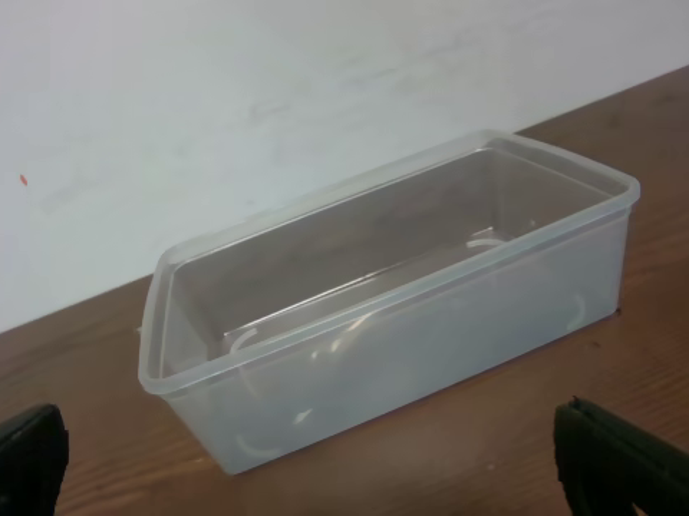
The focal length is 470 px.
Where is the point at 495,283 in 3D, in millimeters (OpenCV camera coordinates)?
(89, 15, 279)

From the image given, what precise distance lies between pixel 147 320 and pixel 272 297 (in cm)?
14.8

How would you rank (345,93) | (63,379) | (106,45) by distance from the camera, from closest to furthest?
(63,379), (106,45), (345,93)

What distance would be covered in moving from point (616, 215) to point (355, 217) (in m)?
0.21

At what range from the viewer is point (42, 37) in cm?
47.2

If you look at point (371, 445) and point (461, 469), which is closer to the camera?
point (461, 469)

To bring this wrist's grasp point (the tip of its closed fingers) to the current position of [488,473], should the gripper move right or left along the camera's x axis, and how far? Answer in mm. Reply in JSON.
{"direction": "right", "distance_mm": 85}

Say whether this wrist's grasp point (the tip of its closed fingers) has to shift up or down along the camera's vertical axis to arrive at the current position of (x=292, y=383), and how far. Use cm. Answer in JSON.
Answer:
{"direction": "down", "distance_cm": 3.9}

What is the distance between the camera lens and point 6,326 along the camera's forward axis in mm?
583

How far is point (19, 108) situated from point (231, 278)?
31.9 cm

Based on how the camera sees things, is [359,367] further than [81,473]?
No

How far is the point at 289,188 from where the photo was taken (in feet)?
2.01

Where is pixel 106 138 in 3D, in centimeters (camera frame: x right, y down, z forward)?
(-27.5, -13.8, 52.8)

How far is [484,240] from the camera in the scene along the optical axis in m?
0.46

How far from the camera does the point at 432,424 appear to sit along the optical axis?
11.81 inches

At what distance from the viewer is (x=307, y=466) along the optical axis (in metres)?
0.30

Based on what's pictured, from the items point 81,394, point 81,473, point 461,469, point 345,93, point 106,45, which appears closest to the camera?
point 461,469

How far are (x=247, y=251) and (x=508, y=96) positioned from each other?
17.44 inches

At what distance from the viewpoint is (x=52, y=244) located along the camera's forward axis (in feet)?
1.83

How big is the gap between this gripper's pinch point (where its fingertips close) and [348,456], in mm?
222

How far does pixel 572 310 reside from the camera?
1.041 feet

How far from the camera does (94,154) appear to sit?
53.1cm

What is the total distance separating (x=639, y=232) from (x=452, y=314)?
23.4 centimetres

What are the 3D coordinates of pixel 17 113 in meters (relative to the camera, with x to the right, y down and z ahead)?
(-0.358, -0.158, 0.494)

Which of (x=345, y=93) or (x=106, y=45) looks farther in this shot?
(x=345, y=93)

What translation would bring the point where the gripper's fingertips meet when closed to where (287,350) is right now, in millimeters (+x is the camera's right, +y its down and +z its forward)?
(-27, 17, 160)

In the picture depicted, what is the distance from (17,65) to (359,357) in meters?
0.48
